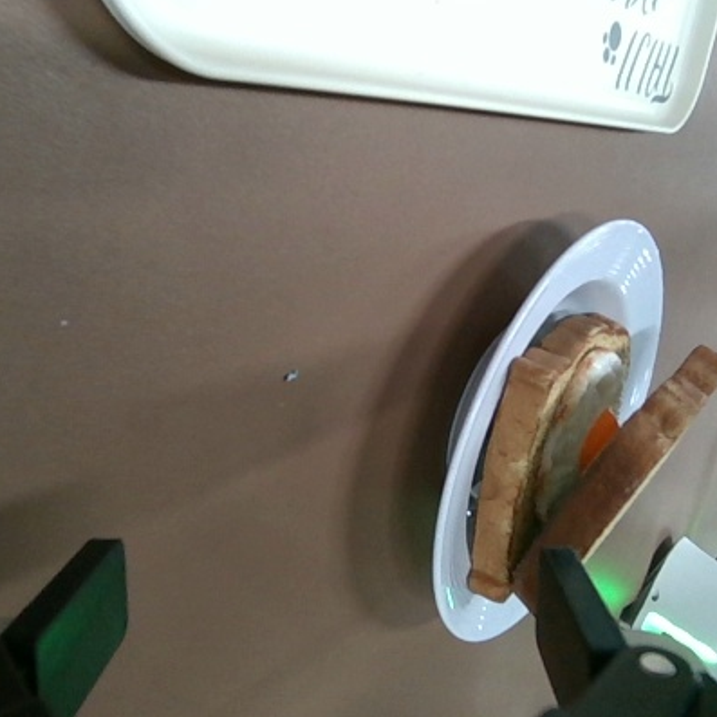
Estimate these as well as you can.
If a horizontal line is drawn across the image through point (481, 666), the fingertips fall above it.
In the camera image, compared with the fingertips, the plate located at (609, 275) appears higher.
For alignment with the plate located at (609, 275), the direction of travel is right.
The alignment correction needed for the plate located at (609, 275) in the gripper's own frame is 12.3 centimetres to the right and 6.8 centimetres up.
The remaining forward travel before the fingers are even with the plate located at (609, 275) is 18.3 centimetres.
